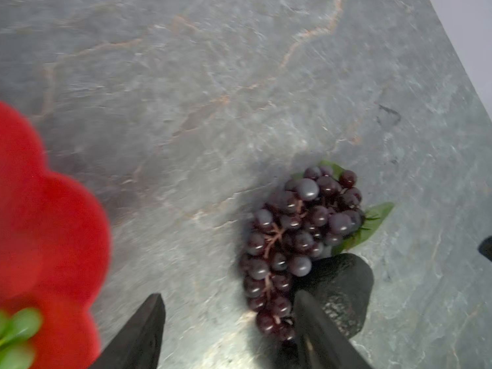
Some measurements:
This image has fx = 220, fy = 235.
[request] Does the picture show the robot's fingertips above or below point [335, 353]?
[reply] The robot's fingertips appear above point [335, 353] in the picture.
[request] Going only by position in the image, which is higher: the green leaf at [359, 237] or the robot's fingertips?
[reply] In the image, the green leaf at [359, 237] appears higher than the robot's fingertips.
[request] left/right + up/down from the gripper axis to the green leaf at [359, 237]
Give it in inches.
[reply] Shift 5.1 in to the right and 1.9 in down.
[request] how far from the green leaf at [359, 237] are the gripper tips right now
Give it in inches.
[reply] 6.7 in in a straight line.
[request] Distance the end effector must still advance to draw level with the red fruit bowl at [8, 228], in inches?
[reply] Around 3.1 in forward.
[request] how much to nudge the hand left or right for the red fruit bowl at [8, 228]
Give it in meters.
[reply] 0.164 m to the left, more or less.
